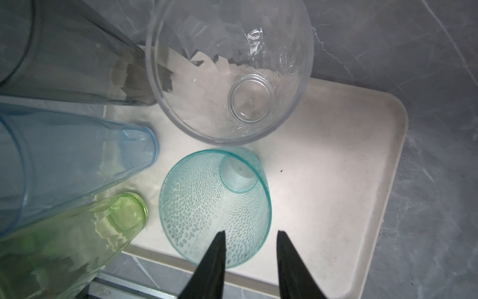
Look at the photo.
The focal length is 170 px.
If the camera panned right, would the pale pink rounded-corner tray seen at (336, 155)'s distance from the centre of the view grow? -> No.
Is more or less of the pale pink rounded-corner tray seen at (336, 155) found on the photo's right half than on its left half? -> More.
